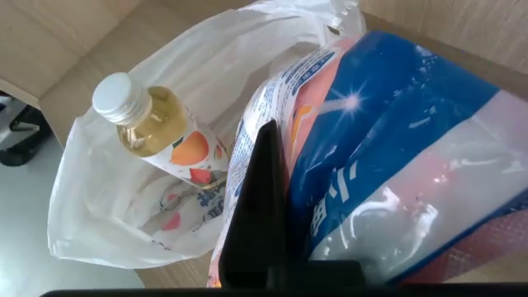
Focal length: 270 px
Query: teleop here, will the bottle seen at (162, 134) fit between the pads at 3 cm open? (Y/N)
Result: N.
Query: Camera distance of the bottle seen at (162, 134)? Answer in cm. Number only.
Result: 23.4
